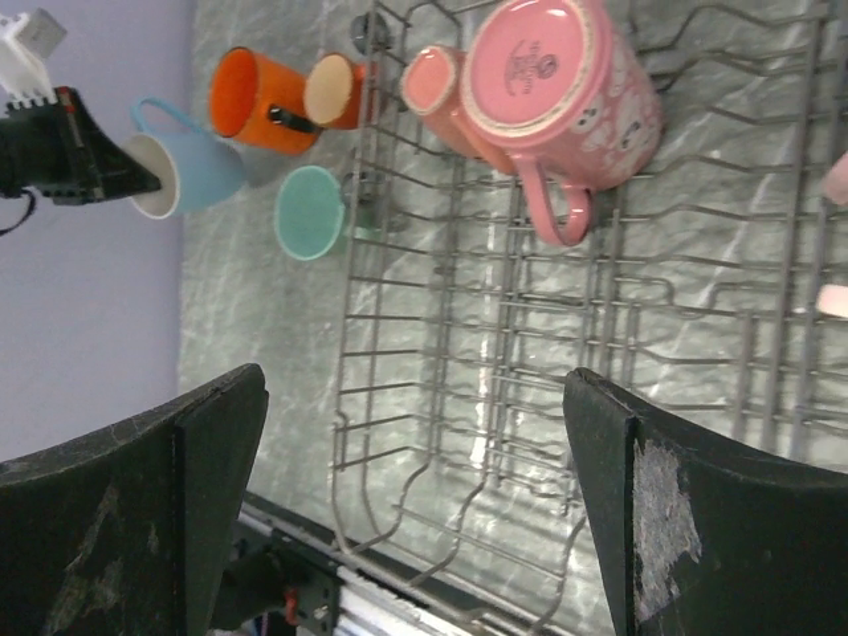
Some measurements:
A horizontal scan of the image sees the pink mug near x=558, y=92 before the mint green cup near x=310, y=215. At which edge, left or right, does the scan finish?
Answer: Left.
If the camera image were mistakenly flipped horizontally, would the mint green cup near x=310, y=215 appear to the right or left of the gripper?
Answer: Right.
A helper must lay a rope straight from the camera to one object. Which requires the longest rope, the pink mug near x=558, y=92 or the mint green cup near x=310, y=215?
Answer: The mint green cup.
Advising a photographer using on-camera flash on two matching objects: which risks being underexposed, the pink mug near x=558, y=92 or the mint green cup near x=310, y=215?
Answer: The mint green cup.
